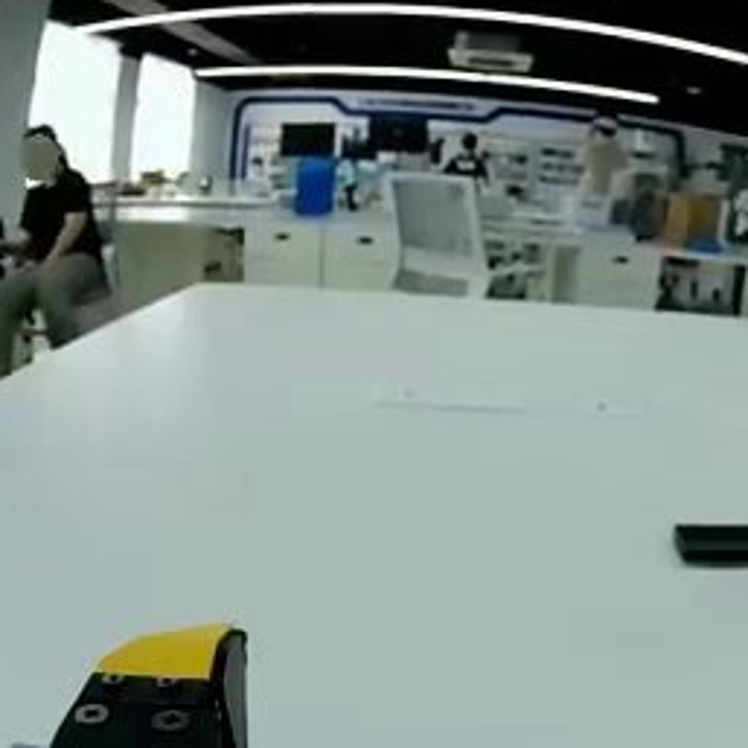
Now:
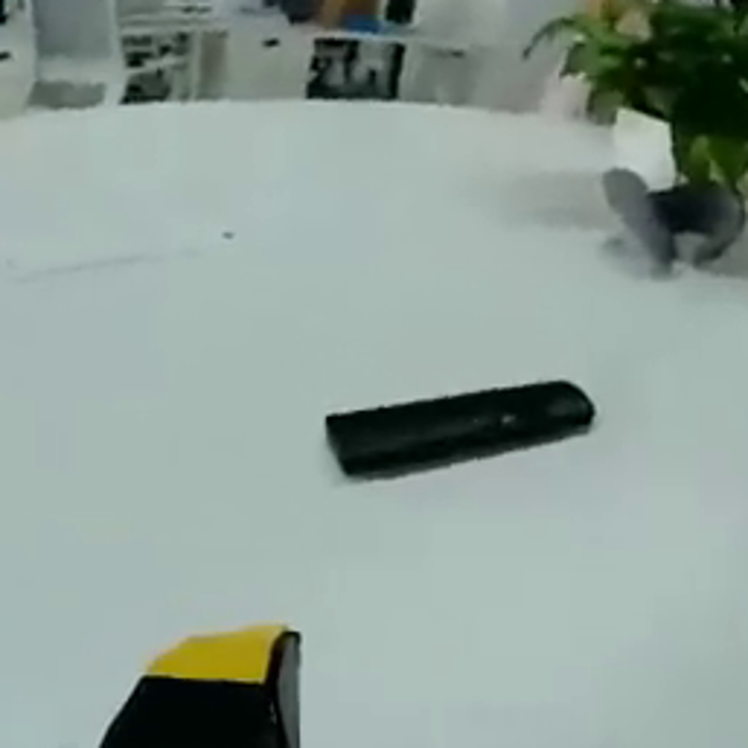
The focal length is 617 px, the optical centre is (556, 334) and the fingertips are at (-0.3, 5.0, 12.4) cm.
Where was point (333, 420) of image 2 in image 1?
[680, 527]
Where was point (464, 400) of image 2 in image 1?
out of view
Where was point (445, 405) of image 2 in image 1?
out of view
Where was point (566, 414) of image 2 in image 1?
out of view
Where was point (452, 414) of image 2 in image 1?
out of view
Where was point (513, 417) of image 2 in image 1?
out of view
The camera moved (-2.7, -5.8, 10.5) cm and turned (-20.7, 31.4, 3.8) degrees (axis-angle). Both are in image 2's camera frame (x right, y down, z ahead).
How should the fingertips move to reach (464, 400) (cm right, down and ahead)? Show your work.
Match in image 1: out of view, so can't triangulate
Depth ~ 32.8 cm
Right of the camera = (x - centre x) * depth / focal length = (464 - 556) * 32.8 / 617 = -4.9 cm
Down from the camera = (y - centre y) * depth / focal length = (400 - 334) * 32.8 / 617 = 3.5 cm
From the fingertips = (right, down, depth) - fingertips = (-4.9, 3.5, 32.8) - (-0.3, 5.0, 12.4) = (-4.6, -1.5, 20.4) cm
Would the fingertips close on that exact spot? no
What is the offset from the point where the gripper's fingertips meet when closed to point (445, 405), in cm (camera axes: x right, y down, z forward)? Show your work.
Match in image 1: out of view, so can't triangulate
Depth ~ 32.0 cm
Right of the camera ~ -5.9 cm
Down from the camera ~ 3.8 cm
From the fingertips = (right, down, depth) - fingertips = (-5.9, 3.8, 32.0) - (-0.3, 5.0, 12.4) = (-5.6, -1.2, 19.6) cm
Would the fingertips close on that exact spot? no
